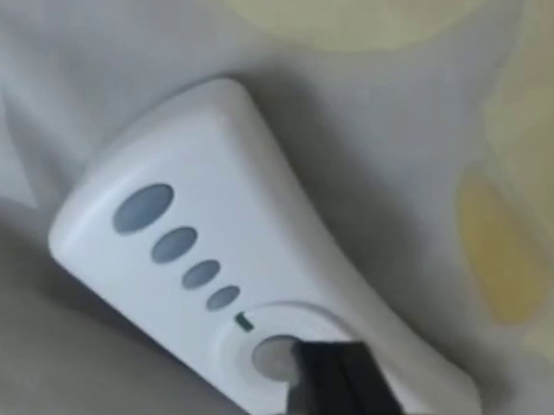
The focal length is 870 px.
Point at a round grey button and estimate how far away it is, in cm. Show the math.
Location: (147, 203)
Edges: (113, 227), (172, 188)
Apparent size = √((172 − 113)² + (227 − 188)²) = 71 px
Actual size ≈ 1.7 cm
Distance from the camera = focal length × actual size ÷ apparent size = 870 × 1.7 ÷ 71 = 20.8 cm
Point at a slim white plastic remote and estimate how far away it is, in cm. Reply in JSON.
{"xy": [190, 236], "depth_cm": 20.6}
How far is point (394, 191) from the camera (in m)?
0.22
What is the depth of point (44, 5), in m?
0.20
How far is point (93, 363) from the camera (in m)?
0.24
